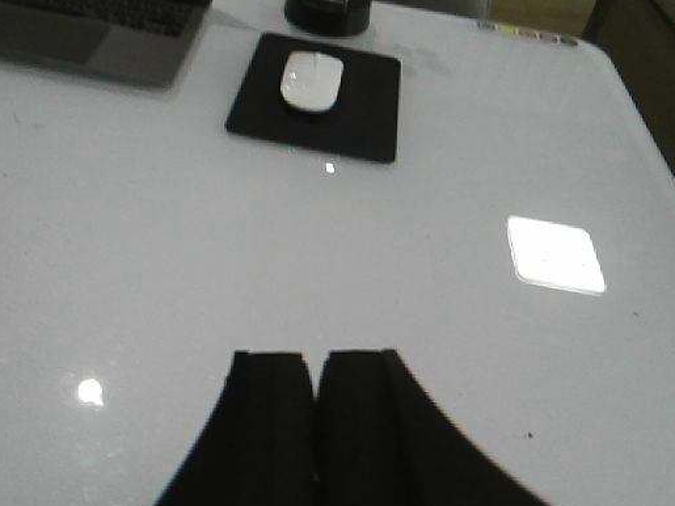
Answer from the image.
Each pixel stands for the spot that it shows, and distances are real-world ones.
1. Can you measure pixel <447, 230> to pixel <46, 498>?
Around 358 millimetres, point to point.
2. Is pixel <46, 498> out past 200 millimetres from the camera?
yes
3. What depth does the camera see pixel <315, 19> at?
I'd estimate 760 millimetres.
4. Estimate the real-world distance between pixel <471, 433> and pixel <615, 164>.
About 383 millimetres, straight-line.
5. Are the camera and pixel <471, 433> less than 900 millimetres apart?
yes
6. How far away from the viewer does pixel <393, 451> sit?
The camera is 91 millimetres from pixel <393, 451>.
